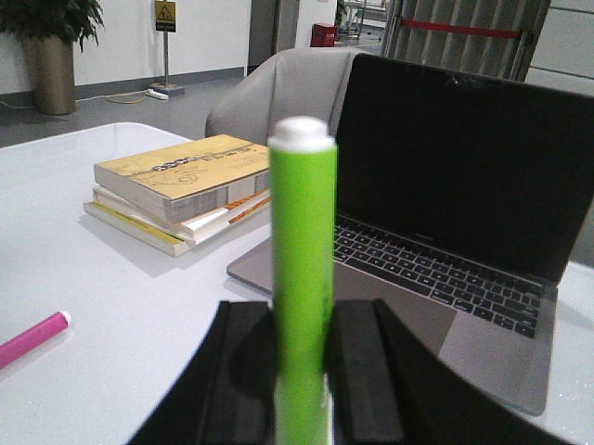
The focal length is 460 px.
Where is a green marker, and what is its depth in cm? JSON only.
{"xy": [302, 147], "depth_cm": 8.8}
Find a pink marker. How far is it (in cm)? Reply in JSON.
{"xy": [15, 348], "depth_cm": 34.5}
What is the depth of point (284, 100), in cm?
101.3
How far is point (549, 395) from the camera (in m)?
0.38
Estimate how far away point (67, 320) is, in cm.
37.9
